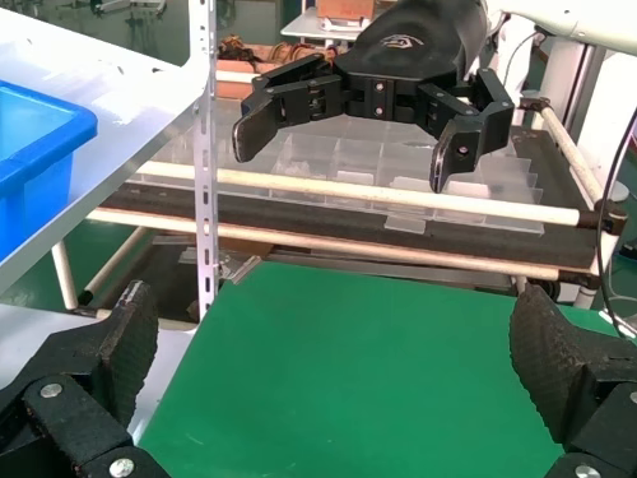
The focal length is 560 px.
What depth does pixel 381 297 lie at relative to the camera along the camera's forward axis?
781 mm

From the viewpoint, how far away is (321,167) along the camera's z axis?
1212 millimetres

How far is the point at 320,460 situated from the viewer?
0.542 meters

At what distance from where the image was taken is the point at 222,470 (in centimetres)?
52.5

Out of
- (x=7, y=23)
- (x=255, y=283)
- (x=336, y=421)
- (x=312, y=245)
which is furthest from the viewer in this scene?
(x=312, y=245)

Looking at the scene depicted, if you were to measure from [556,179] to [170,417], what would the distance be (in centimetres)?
94.5

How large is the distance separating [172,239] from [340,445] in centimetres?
123.8

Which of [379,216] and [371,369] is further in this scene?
[379,216]

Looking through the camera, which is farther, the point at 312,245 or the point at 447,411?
the point at 312,245

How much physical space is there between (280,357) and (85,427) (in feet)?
1.907

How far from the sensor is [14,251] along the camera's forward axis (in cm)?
32.0

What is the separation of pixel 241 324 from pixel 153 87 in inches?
12.70

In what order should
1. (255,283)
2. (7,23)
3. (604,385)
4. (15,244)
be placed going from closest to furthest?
(604,385) → (15,244) → (7,23) → (255,283)

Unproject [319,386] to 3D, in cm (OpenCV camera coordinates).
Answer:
(0.0, 17.0, 63.0)

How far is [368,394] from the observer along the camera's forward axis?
0.625 m

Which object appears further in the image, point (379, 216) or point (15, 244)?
point (379, 216)

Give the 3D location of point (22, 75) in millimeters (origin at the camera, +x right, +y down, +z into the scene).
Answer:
(-239, -131, 447)

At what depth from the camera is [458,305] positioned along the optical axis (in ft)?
2.551

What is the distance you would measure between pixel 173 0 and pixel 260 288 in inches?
210.26

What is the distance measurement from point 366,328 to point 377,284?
0.333 ft

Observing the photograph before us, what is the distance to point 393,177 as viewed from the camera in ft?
3.920

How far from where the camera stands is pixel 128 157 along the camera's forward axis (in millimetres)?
431

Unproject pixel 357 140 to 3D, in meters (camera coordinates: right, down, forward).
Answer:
(0.092, -0.234, 1.349)
